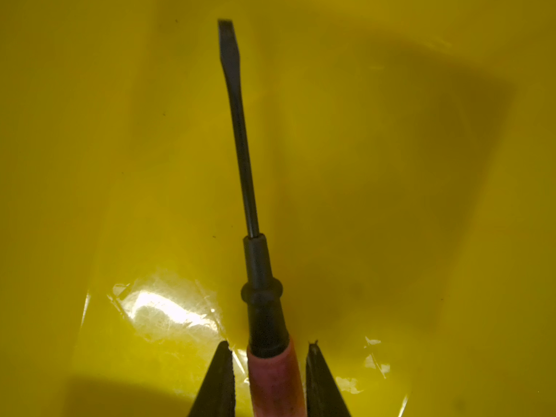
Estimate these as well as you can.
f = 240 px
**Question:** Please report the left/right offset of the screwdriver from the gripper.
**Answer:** Left: 0.3cm

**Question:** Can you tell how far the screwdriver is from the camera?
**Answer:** 8.2cm

